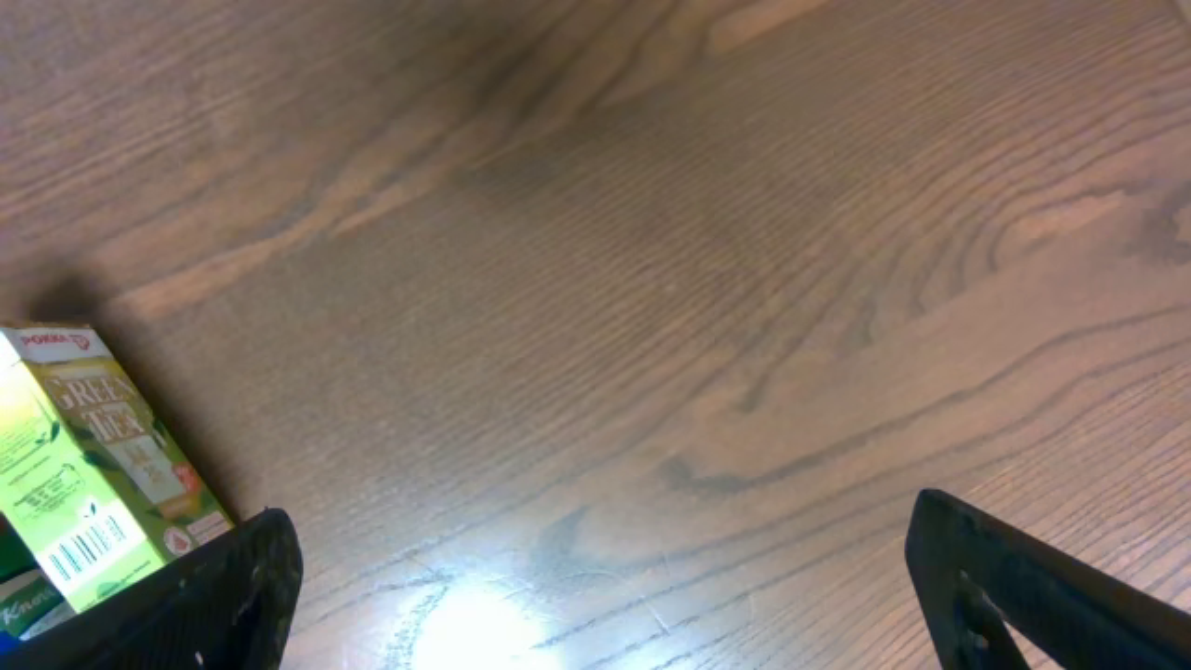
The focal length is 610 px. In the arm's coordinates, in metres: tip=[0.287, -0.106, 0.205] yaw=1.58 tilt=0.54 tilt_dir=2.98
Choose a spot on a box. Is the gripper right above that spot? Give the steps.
Box: pixel (108, 505)
Going straight down, the gripper lands at: (549, 443)
Error right in the picture ≈ -0.175 m
Error up in the picture ≈ -0.020 m
Picture right, in the arm's axes = (cos(yaw), sin(yaw)) = (cos(1.58), sin(1.58)) = (-0.009, 1.000)
Picture up, in the arm's axes = (-sin(yaw), cos(yaw)) = (-1.000, -0.009)
Move = error right * picture right + error up * picture up = -0.175 * (-0.009, 1.000) + (-0.020) * (-1.000, -0.009) = (0.022, -0.175) m
Goal = tip + move = (0.287, -0.106) + (0.022, -0.175) = (0.309, -0.281) m
Length of the move = sqrt(0.022^2 + (-0.175)^2) = 0.176 m
Lined up (within 0.02 m)? 0.176 >= 0.02, so no
